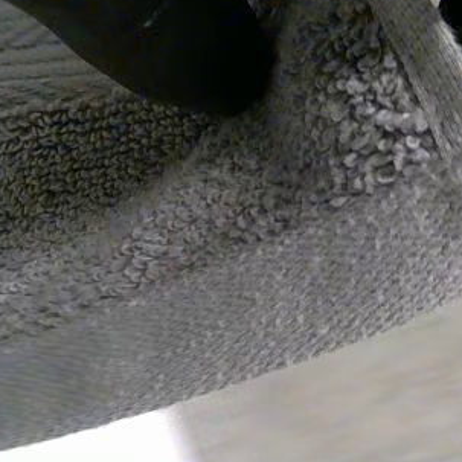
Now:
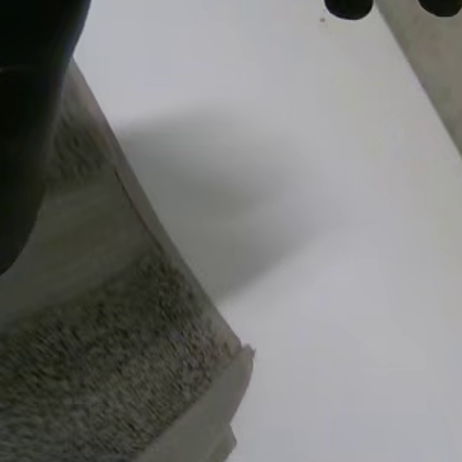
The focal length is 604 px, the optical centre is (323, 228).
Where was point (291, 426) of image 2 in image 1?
out of view
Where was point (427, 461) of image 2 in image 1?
out of view
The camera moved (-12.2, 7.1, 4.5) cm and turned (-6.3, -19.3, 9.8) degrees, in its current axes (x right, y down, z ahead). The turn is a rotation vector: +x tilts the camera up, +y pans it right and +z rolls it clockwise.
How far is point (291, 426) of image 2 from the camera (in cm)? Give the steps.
Same point in image 1: out of view, so can't triangulate
Depth: about 25.8 cm
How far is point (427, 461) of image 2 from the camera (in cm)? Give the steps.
Same point in image 1: out of view, so can't triangulate
Depth: about 32.4 cm
